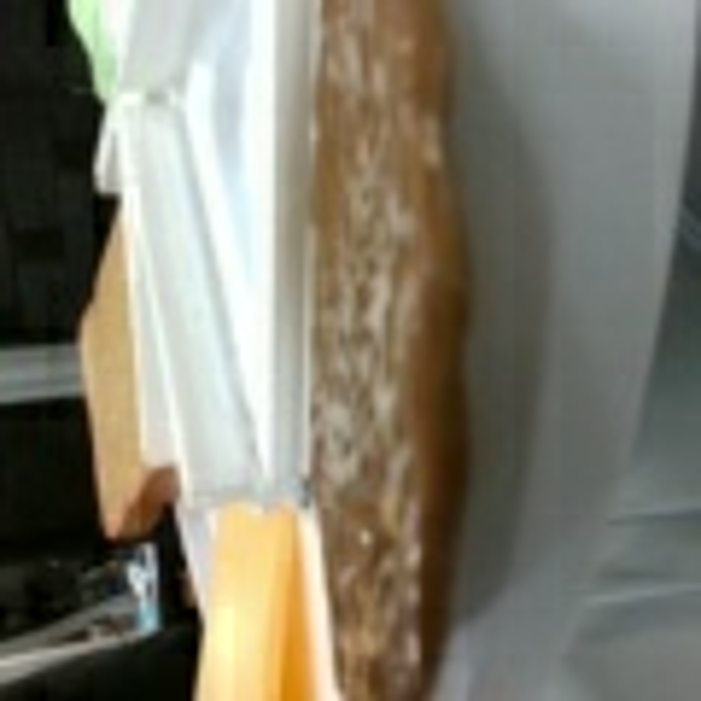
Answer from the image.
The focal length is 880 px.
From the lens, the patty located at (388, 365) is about 58 mm away.
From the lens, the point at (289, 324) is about 121 mm away.
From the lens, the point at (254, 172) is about 156 mm away.
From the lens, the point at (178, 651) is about 1284 mm away.
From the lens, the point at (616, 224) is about 63 mm away.
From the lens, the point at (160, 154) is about 165 mm away.
